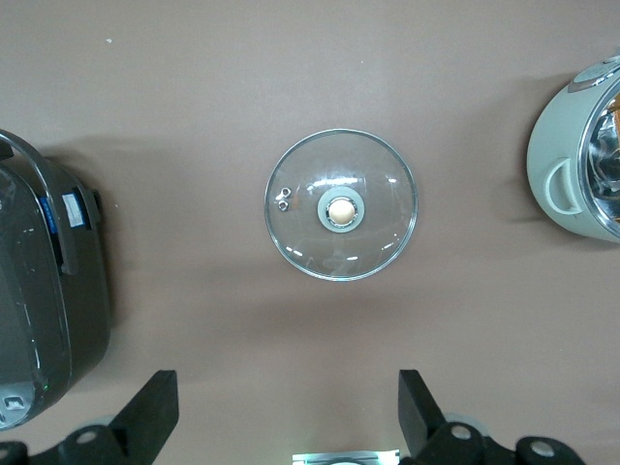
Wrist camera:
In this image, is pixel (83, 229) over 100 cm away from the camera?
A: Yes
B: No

B

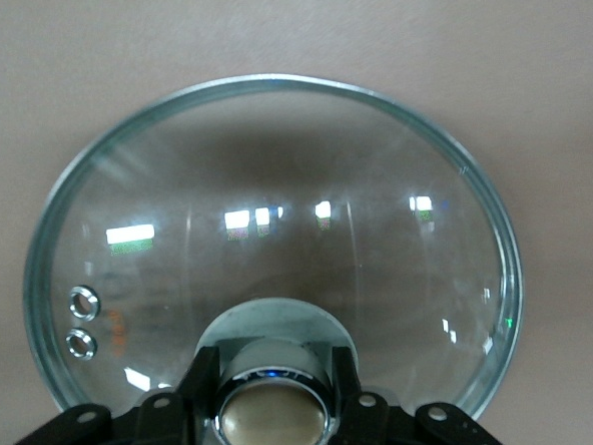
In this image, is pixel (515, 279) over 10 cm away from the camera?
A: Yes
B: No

A

